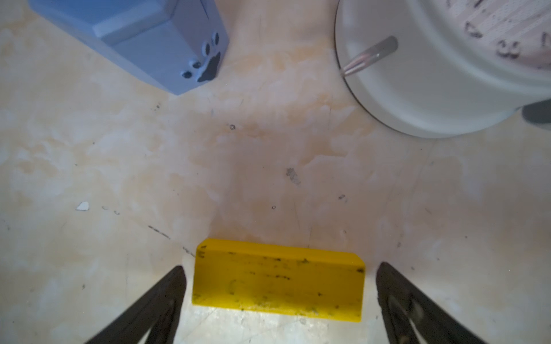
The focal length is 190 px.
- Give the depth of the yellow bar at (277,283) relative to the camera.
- 10.2 centimetres.
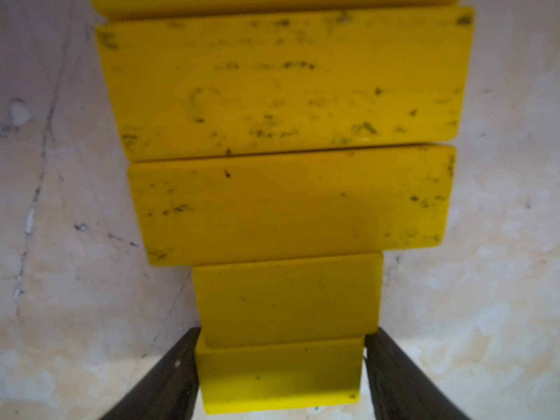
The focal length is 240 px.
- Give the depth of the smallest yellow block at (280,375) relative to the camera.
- 8.5 centimetres.
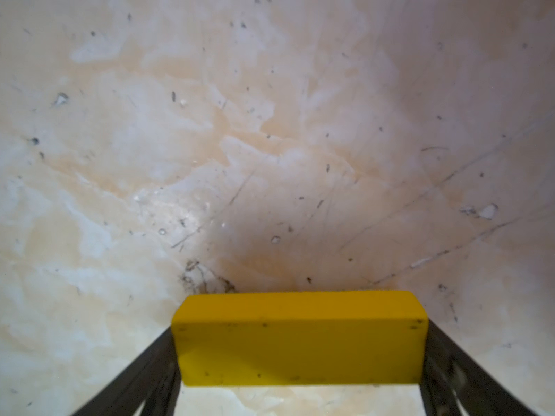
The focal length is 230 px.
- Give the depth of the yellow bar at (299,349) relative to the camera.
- 8.3 centimetres.
